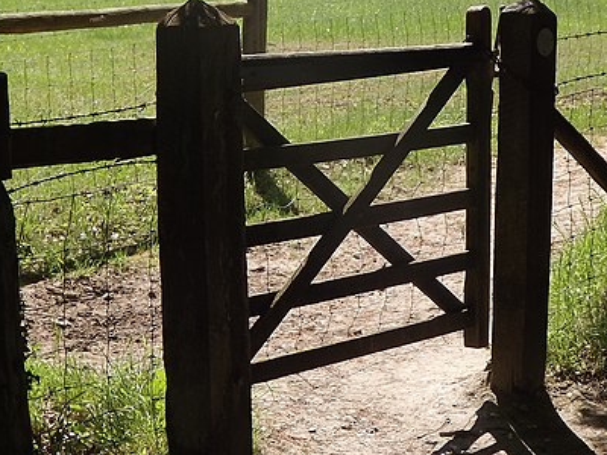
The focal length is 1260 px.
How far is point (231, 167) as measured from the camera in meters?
5.13

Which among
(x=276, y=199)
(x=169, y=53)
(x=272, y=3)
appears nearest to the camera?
(x=169, y=53)

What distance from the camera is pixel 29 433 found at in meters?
4.48

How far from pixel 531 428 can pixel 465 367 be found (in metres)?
0.91

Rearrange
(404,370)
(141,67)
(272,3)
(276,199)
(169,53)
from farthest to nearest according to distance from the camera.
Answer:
(272,3) → (141,67) → (276,199) → (404,370) → (169,53)

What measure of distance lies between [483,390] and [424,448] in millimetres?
709

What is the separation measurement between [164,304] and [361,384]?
90.2 inches

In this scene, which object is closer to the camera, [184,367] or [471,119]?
[184,367]

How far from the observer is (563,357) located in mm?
7038

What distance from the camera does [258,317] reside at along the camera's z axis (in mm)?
6033

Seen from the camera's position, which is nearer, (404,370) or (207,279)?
(207,279)

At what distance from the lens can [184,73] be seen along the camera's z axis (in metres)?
4.99

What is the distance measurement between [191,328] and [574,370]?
2.75 meters

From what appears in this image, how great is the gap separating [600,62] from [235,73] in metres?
16.4

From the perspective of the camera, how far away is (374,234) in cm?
636

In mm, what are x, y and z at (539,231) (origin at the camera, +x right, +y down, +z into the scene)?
(1233, 20, 6584)

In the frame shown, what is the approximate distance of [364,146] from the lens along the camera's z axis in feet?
20.7

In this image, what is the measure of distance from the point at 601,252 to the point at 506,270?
155 centimetres

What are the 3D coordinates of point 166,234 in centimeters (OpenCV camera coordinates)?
(-55, 3, 512)

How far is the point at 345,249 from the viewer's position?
989 centimetres

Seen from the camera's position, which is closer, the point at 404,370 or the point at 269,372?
the point at 269,372

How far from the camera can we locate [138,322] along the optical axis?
8.23m

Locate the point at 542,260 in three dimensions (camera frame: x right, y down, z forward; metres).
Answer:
(1.26, 0.17, 6.62)
